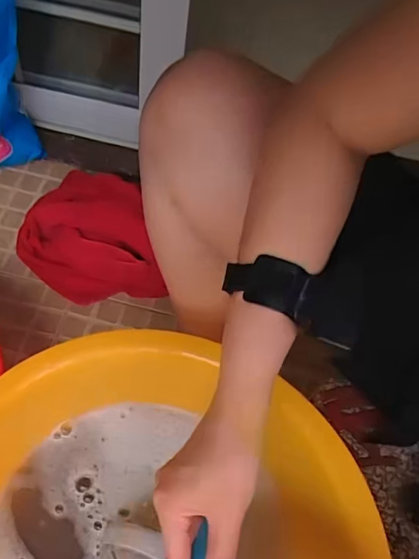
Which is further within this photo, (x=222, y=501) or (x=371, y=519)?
(x=371, y=519)

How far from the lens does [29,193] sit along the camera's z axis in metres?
0.997

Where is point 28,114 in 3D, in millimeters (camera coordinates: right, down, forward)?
(-391, -351, 1040)

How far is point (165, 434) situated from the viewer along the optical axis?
49.2 centimetres

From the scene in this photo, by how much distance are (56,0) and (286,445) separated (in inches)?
33.08

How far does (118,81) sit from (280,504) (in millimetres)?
859

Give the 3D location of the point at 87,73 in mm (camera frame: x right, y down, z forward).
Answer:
(-252, -413, 1002)

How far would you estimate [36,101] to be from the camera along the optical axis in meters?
1.014

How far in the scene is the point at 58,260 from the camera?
0.882 m

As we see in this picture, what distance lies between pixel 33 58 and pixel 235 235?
30.15 inches

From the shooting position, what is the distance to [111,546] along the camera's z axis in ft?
1.332

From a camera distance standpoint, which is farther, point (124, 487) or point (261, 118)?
point (124, 487)

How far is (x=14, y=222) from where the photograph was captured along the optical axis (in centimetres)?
95.6

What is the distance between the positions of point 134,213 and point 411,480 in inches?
23.64

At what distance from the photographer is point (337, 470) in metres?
0.437

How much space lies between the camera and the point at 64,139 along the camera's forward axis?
3.425 feet

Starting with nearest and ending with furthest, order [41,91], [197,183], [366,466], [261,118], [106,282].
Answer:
[261,118] < [197,183] < [366,466] < [106,282] < [41,91]

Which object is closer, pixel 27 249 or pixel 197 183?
pixel 197 183

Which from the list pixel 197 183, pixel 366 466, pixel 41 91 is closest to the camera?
pixel 197 183

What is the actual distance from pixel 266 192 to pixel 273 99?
6.6cm

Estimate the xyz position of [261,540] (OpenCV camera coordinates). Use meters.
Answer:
(0.048, 0.248, 0.446)

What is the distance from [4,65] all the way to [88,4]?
18.4 cm

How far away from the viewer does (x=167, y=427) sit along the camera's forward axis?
49.8cm
